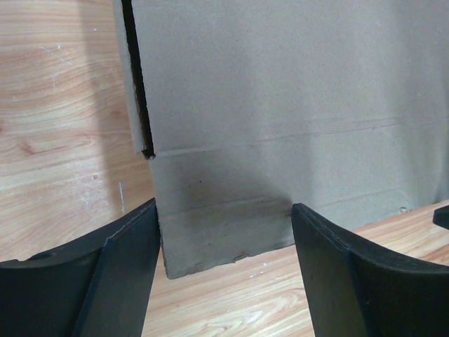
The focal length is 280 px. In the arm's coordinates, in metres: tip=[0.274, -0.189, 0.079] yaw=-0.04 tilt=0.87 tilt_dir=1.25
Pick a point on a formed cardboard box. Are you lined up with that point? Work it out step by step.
Formed cardboard box: pixel (279, 103)
Going straight down, the gripper lands at: (227, 205)
Offset right in the picture ≈ 0.028 m
Offset up in the picture ≈ 0.056 m
Picture right, in the arm's axes = (cos(yaw), sin(yaw)) = (cos(-0.04), sin(-0.04)) = (0.999, -0.040)
Picture up, in the arm's axes = (-sin(yaw), cos(yaw)) = (0.040, 0.999)
Move = offset right * picture right + offset up * picture up = 0.028 * (0.999, -0.040) + 0.056 * (0.040, 0.999) = (0.030, 0.055) m
Goal = tip + move = (0.274, -0.189) + (0.030, 0.055) = (0.304, -0.134) m
Distance to move = sqrt(0.030^2 + 0.055^2) = 0.063 m
Lined up (within 0.02 m)? 0.063 >= 0.02, so no
